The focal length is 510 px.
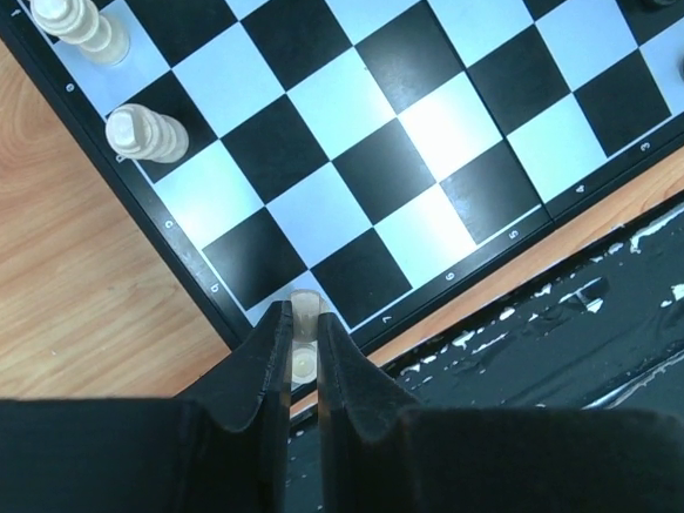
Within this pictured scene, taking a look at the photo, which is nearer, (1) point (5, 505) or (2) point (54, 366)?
(1) point (5, 505)

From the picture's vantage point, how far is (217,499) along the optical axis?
0.042m

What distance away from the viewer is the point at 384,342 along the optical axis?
8.59 inches

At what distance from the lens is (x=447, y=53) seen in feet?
0.658

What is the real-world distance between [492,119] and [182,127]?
0.122 m

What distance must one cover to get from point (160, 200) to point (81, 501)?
0.181 m

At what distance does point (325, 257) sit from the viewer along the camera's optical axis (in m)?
0.209

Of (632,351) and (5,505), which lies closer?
(5,505)

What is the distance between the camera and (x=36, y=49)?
0.597 feet

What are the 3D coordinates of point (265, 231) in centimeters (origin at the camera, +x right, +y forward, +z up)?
(-3.1, 20.4, 1.0)

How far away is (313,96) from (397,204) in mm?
54

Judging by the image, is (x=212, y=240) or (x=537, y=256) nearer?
(x=212, y=240)

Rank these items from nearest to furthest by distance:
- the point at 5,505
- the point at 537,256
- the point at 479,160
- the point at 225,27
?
the point at 5,505 → the point at 225,27 → the point at 479,160 → the point at 537,256

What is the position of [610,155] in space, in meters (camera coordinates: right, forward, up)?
(0.110, 0.216, 0.042)

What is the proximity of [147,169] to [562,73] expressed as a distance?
0.169 meters

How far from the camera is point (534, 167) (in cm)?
21.3

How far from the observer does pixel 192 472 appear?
33 mm

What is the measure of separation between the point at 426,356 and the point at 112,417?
0.217m

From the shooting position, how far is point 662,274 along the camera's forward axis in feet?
0.809

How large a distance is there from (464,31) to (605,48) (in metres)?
0.059

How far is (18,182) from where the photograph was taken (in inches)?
8.02

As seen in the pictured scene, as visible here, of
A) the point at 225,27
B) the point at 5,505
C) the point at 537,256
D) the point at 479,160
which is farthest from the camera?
the point at 537,256

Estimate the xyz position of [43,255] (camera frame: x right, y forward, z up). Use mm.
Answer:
(-129, 210, 1)
